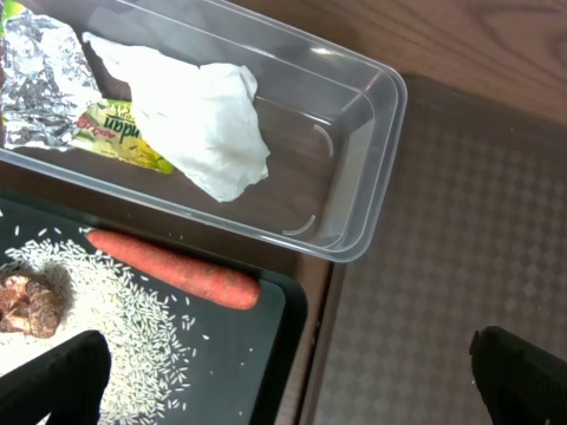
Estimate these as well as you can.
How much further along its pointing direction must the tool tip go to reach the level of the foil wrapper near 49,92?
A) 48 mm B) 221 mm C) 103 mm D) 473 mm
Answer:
B
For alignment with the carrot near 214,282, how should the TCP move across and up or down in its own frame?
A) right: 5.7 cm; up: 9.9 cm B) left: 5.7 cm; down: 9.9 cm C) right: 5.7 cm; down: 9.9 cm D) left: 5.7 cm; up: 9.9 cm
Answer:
B
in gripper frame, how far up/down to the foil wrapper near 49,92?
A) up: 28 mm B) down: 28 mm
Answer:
A
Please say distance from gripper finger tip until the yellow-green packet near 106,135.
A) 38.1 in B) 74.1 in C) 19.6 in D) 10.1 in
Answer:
D
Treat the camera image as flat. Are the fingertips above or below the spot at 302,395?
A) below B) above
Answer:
B
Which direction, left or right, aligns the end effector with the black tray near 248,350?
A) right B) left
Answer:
B
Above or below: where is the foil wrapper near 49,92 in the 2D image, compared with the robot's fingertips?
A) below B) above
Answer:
B
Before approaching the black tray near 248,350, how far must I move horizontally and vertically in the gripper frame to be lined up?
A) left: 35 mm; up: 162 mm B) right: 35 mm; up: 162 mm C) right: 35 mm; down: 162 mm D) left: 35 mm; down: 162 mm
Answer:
D
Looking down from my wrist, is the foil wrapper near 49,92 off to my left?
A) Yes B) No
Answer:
A
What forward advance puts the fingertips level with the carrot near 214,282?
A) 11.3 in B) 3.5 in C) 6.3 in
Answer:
C
